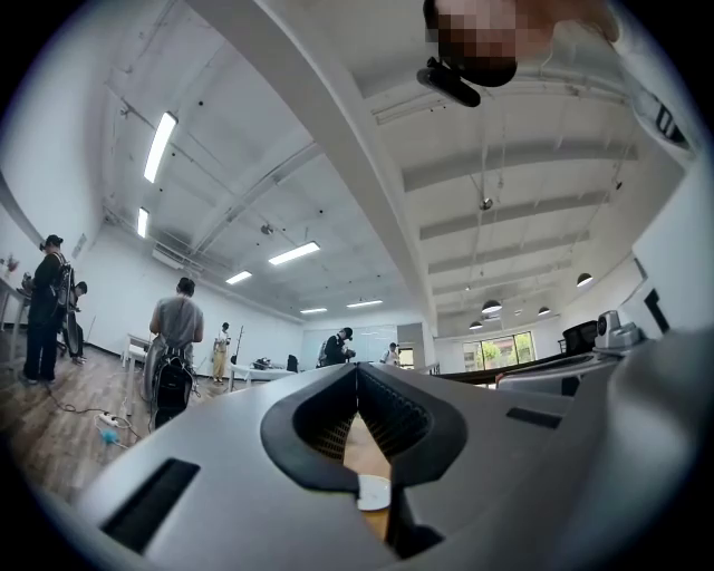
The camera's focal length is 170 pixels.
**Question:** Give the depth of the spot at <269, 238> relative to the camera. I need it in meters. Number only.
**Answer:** 3.696

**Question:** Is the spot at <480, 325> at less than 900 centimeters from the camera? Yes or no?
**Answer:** yes

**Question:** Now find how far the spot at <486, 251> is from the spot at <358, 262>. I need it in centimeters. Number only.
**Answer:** 367.2

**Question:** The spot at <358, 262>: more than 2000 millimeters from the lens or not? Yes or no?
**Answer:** yes

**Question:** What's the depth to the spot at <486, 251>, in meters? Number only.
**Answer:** 3.989

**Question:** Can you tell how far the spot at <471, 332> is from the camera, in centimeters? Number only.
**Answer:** 545.4

